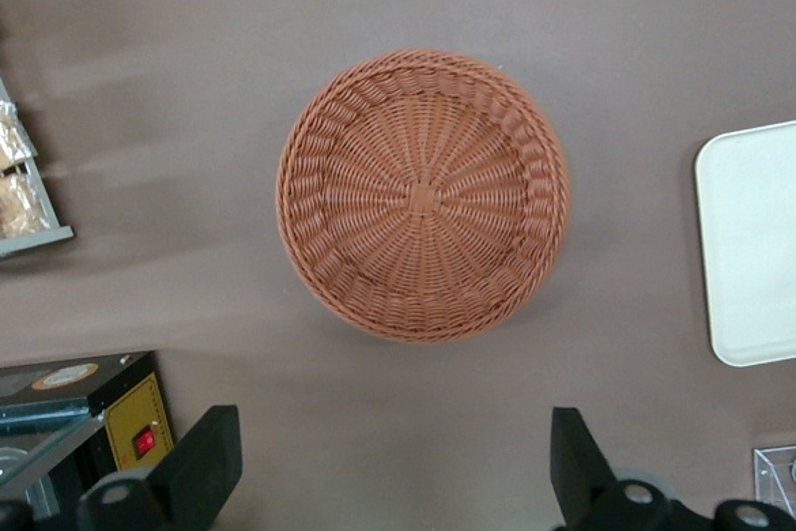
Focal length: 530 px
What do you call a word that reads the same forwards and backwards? A palindrome
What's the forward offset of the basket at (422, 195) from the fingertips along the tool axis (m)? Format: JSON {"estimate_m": 0.416}
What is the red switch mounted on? The red switch is on the yellow panel of the black machine at the lower left.
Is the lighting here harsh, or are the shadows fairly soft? The lighting is fairly even, with soft, blurry shadows on the surface.
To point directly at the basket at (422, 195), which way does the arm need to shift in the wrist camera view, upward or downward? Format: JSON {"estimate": "up"}
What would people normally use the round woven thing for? Holding bread, fruit or small items
